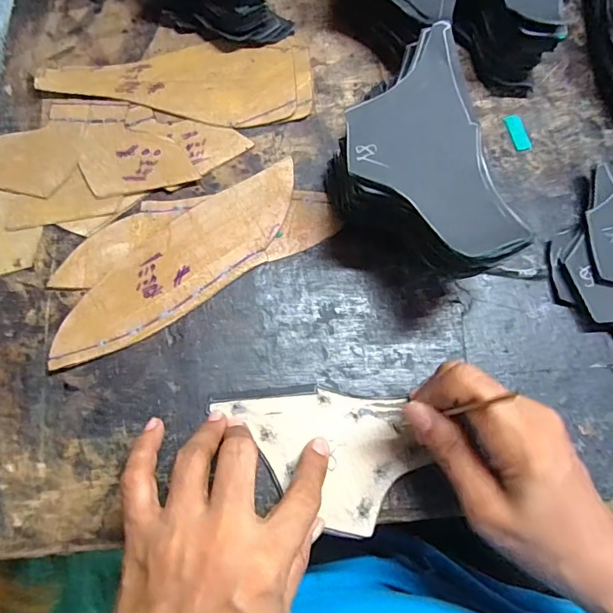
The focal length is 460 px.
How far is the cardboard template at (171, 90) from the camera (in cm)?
37.9
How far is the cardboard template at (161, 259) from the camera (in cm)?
32.3
